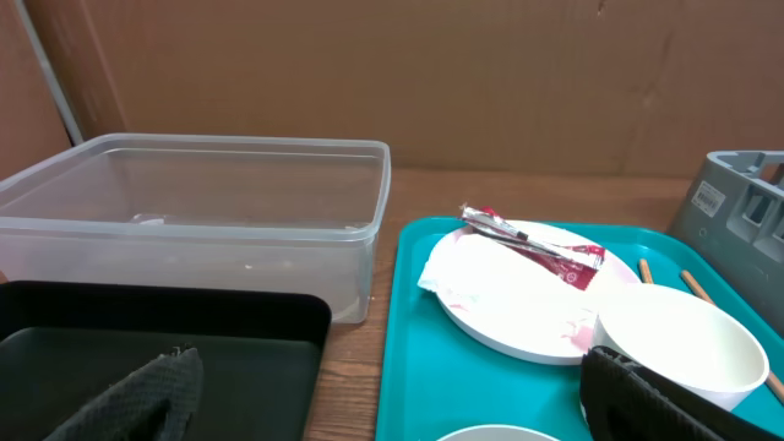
For alignment with the white plate seen at (521,330), would you move the gripper left or right? Tell me briefly.
Right for the white plate seen at (521,330).
How far sideways must you move the gripper to be aligned with the black tray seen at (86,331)? Reply in plain English.
24.3 centimeters to the left to line up with the black tray.
How far away along the pointing direction is the black tray from the gripper fingertips? Tell me briefly.
Close to 17.0 centimeters.
Is the small white cup seen at (665,328) positioned less than 30 centimeters from the arm's fingertips? Return a boolean.
true
